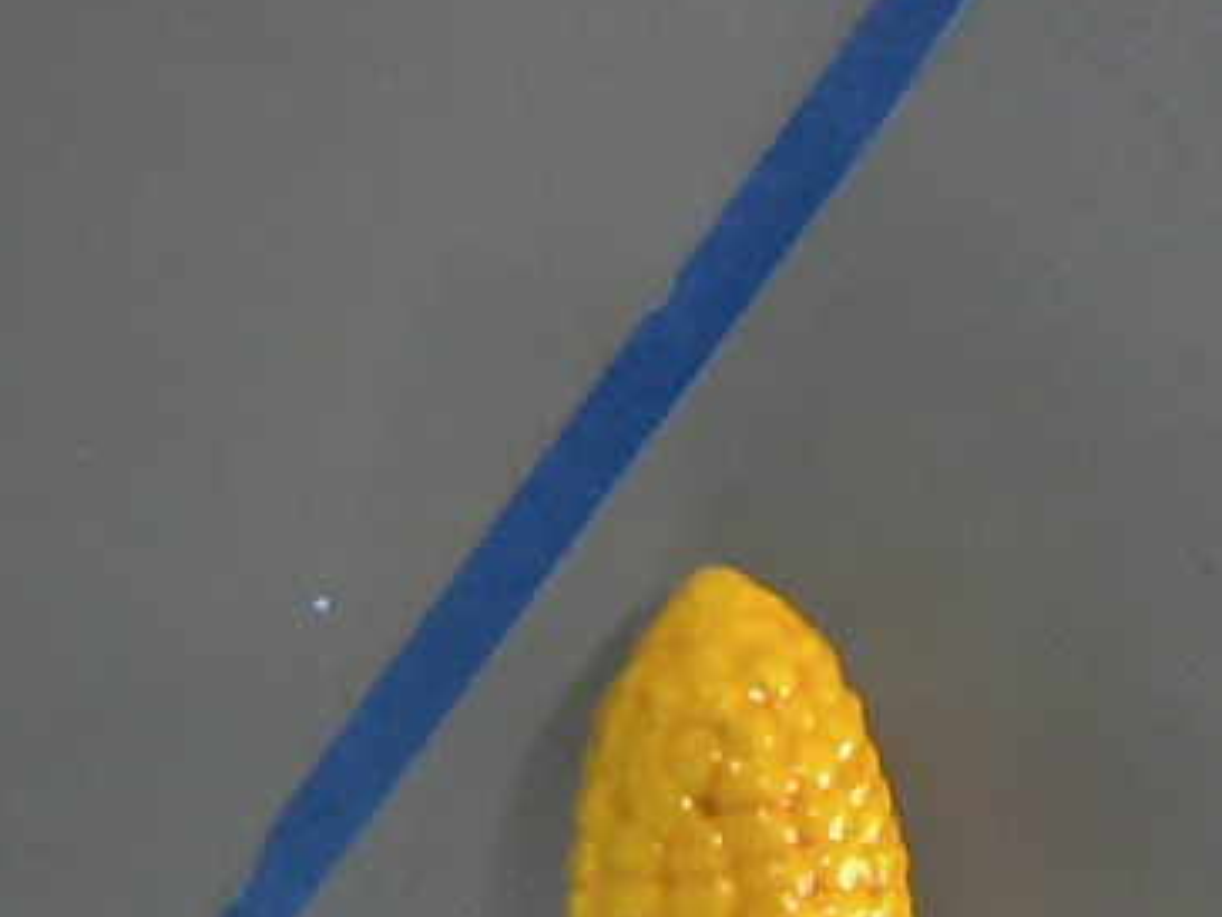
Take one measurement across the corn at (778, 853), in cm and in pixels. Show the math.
Actual span ≈ 3.9 cm
Endpoints: (575, 853), (904, 853)
Span in pixels = 904 − 575 = 329 px
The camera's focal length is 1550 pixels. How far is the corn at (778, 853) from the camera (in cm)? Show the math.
Depth = focal length × actual span / span in pixels = 1550 × 3.9 / 329 = 18.4 cm
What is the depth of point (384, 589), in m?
0.19
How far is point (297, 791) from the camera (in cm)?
19.6
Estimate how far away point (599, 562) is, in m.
0.19
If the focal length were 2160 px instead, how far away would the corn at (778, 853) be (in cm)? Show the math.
Depth = focal length × actual span / span in pixels = 2160 × 3.9 / 329 = 25.6 cm
